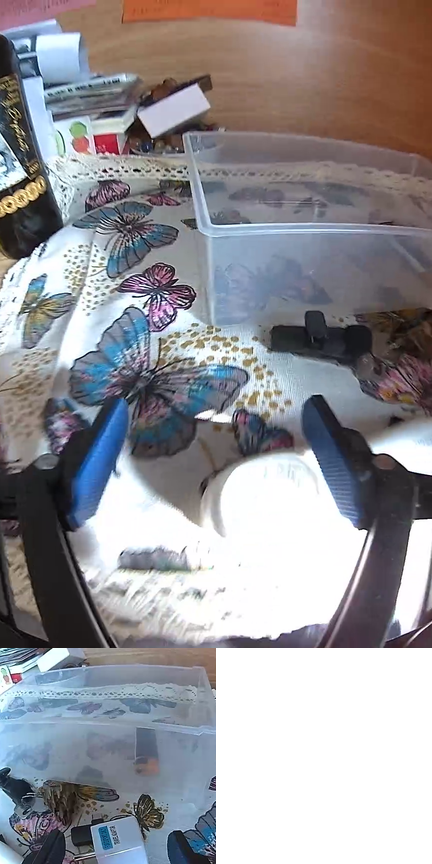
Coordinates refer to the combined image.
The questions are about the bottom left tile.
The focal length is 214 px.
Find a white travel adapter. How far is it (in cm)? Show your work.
Position in the image: (120, 853)
Opposite edges: (96, 857), (144, 843)
Size in the image = sqrt((144 - 96)^2 + (857 - 843)^2) = 50 px
Actual size ≈ 2.8 cm
Depth = focal length * actual size / size in the image = 214 * 2.8 / 50 = 12.0 cm
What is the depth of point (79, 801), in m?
0.188
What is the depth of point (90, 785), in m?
0.202
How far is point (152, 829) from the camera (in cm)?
16.1
